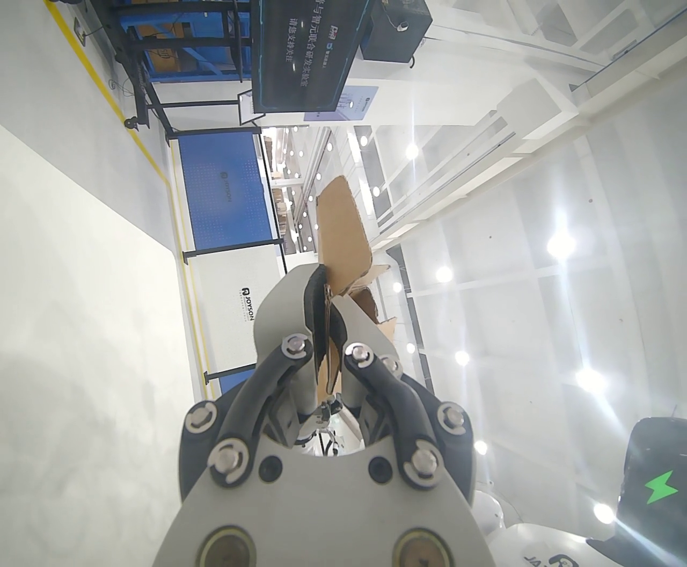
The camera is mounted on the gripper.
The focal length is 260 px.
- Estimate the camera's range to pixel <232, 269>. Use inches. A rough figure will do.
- 121 inches
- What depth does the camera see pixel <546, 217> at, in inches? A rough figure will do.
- 139 inches
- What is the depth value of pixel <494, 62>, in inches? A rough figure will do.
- 112 inches
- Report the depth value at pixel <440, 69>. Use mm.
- 2871 millimeters
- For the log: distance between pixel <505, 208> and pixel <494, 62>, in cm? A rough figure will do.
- 200 centimeters
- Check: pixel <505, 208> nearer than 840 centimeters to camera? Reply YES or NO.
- YES
